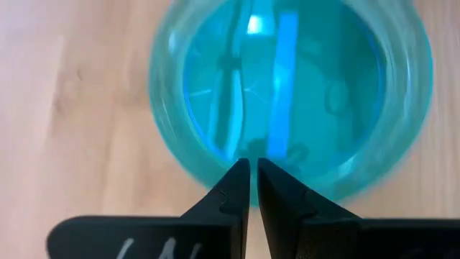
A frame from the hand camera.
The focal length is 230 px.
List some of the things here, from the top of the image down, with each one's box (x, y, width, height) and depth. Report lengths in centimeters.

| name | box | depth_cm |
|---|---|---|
| teal plastic bowl | [149, 0, 283, 205] | 13.6 |
| blue plastic strip | [267, 12, 31, 146] | 14.2 |

